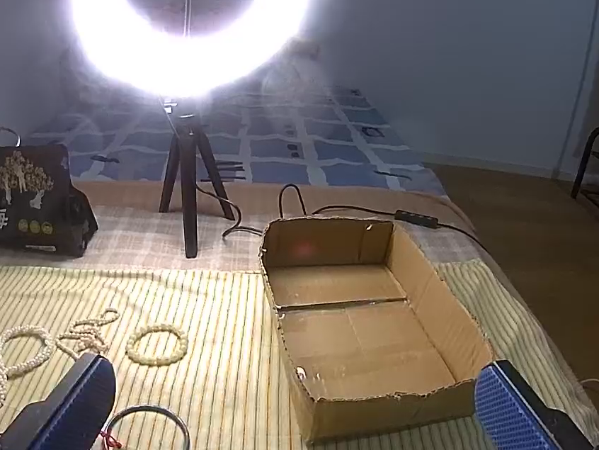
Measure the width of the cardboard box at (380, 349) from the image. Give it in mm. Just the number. 180
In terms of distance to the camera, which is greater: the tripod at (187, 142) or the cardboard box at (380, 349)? tripod
